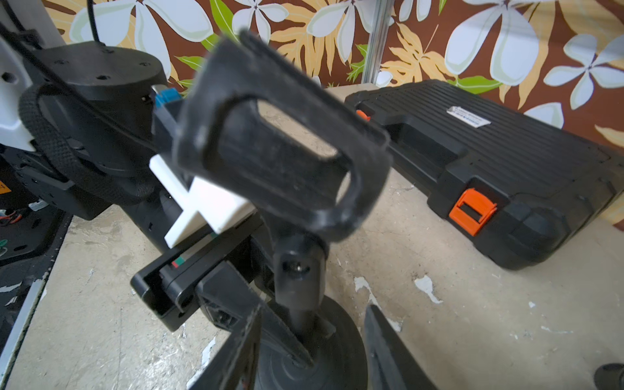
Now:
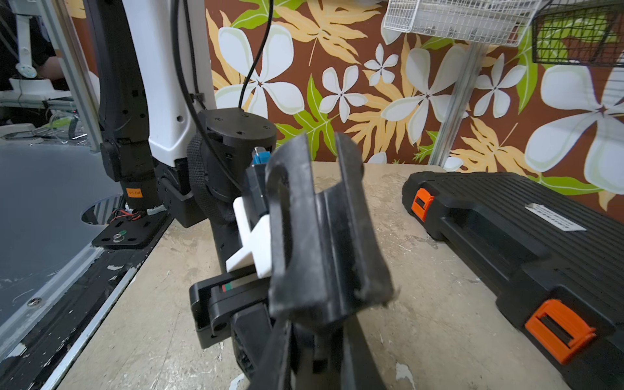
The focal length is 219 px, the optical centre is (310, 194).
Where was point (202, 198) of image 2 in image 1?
[89, 182]
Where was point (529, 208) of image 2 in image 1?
[449, 112]
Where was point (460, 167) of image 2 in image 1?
[390, 81]
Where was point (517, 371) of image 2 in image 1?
[444, 251]
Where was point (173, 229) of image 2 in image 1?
[81, 220]
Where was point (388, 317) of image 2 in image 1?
[343, 241]
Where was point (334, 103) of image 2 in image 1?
[250, 19]
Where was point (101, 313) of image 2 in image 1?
[12, 344]
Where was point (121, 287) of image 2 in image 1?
[29, 306]
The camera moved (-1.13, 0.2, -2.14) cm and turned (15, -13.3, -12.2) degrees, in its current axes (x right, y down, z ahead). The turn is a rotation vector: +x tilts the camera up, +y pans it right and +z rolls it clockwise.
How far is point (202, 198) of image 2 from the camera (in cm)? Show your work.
Match in image 1: (89, 182)
Lens distortion: small
With the camera's turn undone = (89, 182) rotated by (-15, 13.3, 12.2) degrees = (174, 203)
Disparity in x = 174 - 202 = -28 px
Pixels from centre = 174 - 310 = -136 px
Depth = (focal length * move right - pixels from centre * move ahead) / disparity = (219 * (-1.13) - (-136) * (-2.14)) / (-28) = (-247.47 - 291.04) / (-28) = -538.51 / (-28) = 19.2 cm
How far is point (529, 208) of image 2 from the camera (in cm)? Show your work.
Match in image 1: (449, 112)
Lens distortion: small
With the camera's turn undone = (449, 112) rotated by (-15, 13.3, 12.2) degrees = (535, 204)
Disparity in x = 535 - 529 = 6 px, too small to triangulate
Depth: about 35.7 cm
